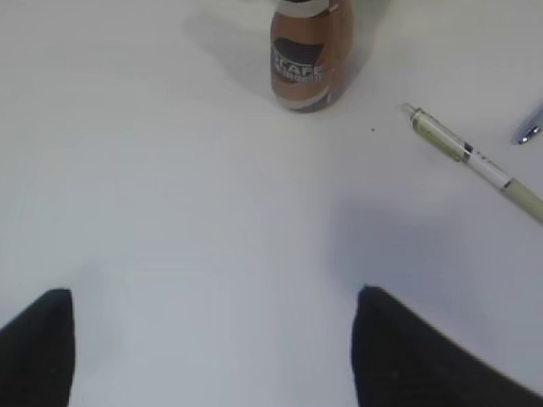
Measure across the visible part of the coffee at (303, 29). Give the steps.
Physical size ≈ 5.6 cm
Endpoints: (270, 28), (352, 31)
Size in pixels = √((352 − 270)² + (31 − 28)²) = 82 px
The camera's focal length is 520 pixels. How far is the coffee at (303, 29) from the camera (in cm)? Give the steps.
Distance = focal length × physical size / size in pixels = 520 × 5.6 / 82 = 35.5 cm
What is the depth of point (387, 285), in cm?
37.1
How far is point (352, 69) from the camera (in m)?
0.443
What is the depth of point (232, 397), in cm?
35.7
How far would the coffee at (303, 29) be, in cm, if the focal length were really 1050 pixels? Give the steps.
Distance = focal length × physical size / size in pixels = 1050 × 5.6 / 82 = 71.7 cm
